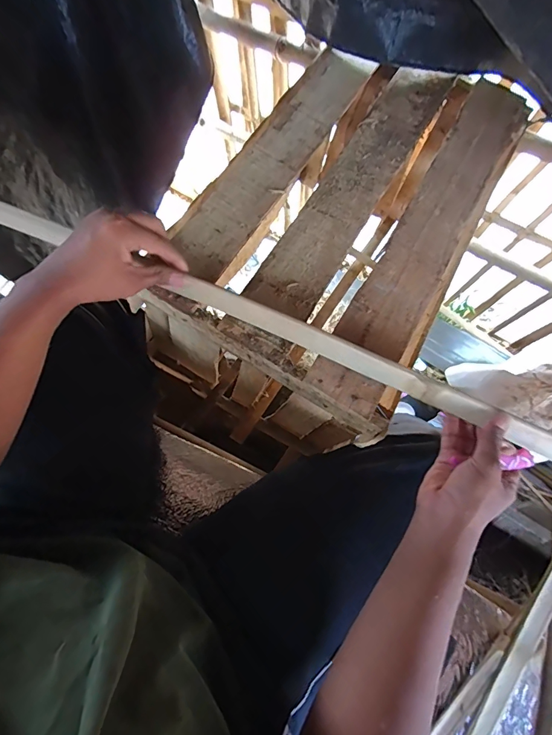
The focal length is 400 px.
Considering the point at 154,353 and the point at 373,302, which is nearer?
the point at 373,302

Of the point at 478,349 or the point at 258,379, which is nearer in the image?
the point at 258,379

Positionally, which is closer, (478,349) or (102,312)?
(102,312)

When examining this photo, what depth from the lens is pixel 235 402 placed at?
2.438ft

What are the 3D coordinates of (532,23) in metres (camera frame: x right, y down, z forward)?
(0.241, -0.323, 0.379)

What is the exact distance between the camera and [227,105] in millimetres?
1006

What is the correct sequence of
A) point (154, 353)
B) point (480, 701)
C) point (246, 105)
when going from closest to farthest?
point (480, 701)
point (154, 353)
point (246, 105)

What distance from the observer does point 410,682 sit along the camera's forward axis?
0.322 meters

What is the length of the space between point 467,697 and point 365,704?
10.93 inches

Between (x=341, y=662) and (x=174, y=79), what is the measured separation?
3.072ft

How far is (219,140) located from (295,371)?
0.955m

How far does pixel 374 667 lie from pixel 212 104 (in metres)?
1.232

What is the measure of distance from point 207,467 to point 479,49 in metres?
0.758

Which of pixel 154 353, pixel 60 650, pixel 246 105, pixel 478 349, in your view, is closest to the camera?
pixel 60 650

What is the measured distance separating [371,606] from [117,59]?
1008 millimetres

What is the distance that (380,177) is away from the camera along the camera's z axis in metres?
0.567

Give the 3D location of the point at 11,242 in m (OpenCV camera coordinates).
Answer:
(-0.452, -0.214, 0.692)

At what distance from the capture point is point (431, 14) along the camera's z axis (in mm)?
583

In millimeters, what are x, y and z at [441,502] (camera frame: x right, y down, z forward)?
(161, 132, 394)

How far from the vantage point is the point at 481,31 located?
600 millimetres

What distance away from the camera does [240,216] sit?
527 mm

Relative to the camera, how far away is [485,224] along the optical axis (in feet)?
3.289

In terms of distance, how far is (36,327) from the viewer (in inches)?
14.77
